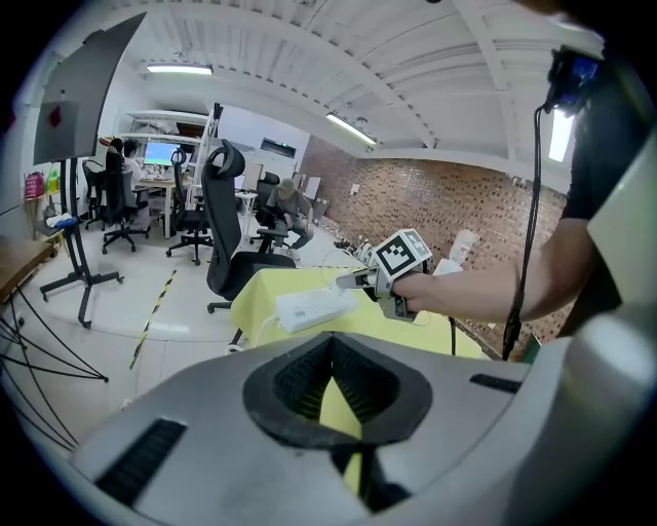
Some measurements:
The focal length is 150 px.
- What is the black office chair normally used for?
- It is used for sitting on, usually at a desk.
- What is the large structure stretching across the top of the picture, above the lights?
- Ceiling
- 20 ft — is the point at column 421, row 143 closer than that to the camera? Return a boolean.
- True
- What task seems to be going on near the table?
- Someone seems to be using a hand-held device with a marker cube to handle a white object on the table.
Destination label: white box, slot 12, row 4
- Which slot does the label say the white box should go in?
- Slot 12
